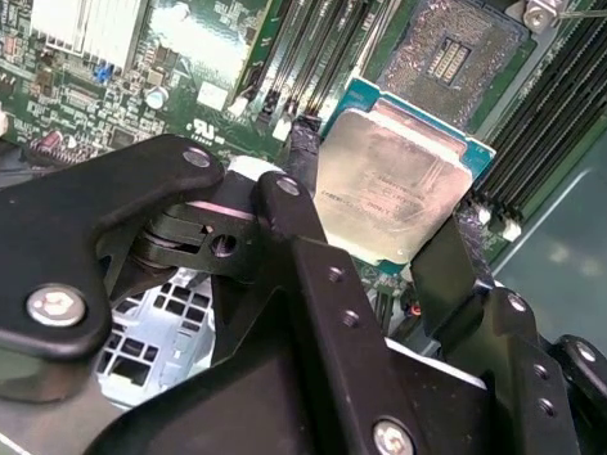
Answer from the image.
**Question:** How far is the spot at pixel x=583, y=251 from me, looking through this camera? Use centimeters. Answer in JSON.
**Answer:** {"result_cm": 23.4}

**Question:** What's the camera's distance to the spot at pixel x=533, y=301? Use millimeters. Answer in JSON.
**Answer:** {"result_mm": 254}

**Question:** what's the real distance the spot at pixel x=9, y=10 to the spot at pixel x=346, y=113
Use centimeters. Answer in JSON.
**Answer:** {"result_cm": 19.6}

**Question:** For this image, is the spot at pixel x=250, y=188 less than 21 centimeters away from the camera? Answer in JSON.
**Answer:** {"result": true}

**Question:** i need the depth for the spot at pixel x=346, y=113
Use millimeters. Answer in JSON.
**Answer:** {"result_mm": 138}

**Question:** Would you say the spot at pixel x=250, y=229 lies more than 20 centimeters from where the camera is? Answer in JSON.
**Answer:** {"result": false}

